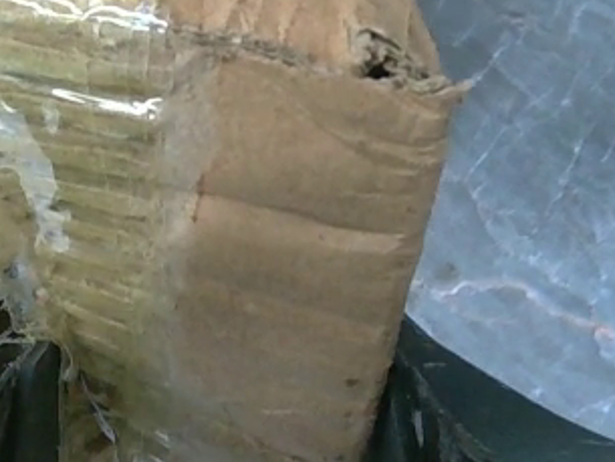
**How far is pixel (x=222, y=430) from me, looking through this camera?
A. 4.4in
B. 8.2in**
A

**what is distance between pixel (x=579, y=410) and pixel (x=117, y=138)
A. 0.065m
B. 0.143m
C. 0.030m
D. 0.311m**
D

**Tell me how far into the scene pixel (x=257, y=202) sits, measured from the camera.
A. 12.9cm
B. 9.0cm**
B

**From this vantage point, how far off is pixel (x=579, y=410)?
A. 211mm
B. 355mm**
B

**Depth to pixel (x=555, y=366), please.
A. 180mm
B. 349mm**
B

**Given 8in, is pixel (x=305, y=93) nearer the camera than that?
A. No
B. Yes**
B

